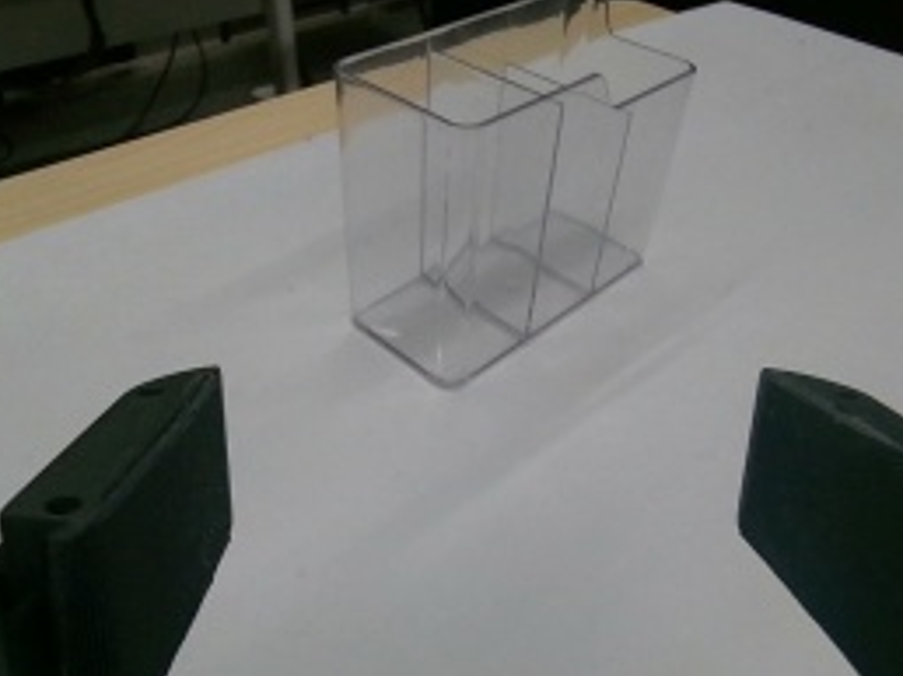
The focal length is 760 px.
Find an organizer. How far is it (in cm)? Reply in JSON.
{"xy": [512, 113], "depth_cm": 21.6}
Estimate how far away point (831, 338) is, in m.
0.309
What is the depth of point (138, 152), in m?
0.442
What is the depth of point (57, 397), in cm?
27.4
